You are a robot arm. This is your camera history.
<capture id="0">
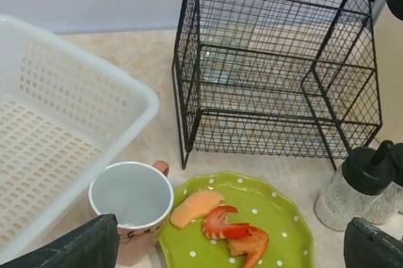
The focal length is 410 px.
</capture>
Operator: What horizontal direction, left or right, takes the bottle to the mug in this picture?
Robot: Left.
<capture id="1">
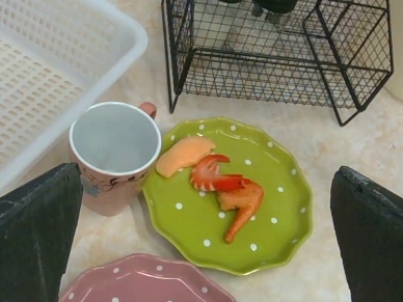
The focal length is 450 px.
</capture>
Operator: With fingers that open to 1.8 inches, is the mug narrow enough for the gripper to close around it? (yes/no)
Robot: No.
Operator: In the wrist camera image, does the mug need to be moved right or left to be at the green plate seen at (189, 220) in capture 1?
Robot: Right.
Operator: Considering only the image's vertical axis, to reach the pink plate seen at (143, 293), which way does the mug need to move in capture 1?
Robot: Down.
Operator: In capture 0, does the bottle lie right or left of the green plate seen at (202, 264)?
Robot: Right.
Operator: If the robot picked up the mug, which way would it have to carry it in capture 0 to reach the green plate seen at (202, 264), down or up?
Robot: Down.
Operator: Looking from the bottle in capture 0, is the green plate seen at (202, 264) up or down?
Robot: Down.
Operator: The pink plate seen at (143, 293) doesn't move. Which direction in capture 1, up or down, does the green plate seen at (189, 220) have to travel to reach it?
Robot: Down.
